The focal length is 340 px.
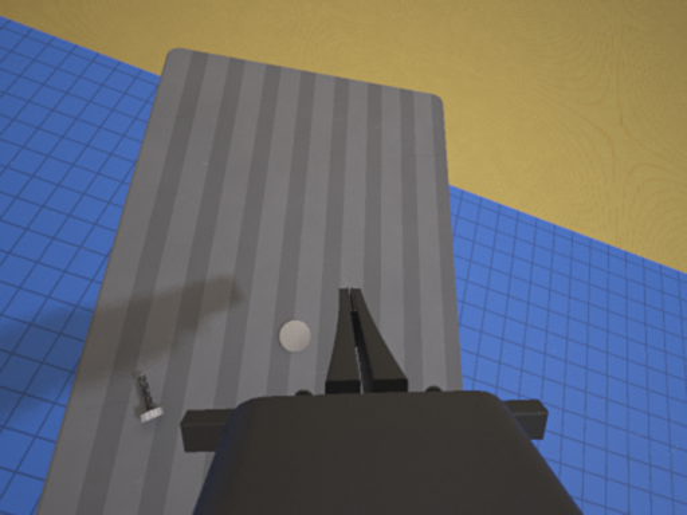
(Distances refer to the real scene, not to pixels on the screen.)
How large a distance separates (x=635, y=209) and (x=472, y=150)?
0.654 m

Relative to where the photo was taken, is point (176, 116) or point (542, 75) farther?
point (542, 75)

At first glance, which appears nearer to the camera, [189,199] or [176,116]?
[189,199]

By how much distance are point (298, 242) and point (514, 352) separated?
0.629 ft

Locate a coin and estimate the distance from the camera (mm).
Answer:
[294,335], 244 mm

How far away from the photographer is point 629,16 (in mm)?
1681

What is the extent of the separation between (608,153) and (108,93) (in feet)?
5.407

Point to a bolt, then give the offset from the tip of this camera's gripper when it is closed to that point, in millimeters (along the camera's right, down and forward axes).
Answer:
(148, 400), offset (-122, 64, 39)

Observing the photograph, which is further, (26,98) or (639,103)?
(639,103)

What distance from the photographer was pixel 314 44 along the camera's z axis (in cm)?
125.3

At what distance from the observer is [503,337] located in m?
0.275

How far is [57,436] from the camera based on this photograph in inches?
8.00

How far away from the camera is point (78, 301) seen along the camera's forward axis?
0.228 m

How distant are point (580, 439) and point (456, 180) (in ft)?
3.334

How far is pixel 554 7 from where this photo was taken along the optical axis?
1.594m

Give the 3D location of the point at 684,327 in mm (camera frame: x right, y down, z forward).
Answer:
(307, 63, 310)

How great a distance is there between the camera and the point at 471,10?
1.479 m

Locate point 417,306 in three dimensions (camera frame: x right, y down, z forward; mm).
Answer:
(58, 38, 270)

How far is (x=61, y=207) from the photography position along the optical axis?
0.807 ft
